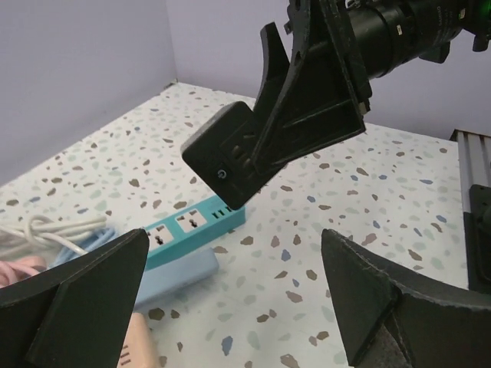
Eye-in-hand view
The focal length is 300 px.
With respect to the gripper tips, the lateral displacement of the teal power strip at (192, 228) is 6.8 centimeters to the left.
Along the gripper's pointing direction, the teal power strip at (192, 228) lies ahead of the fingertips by 14.3 centimeters.
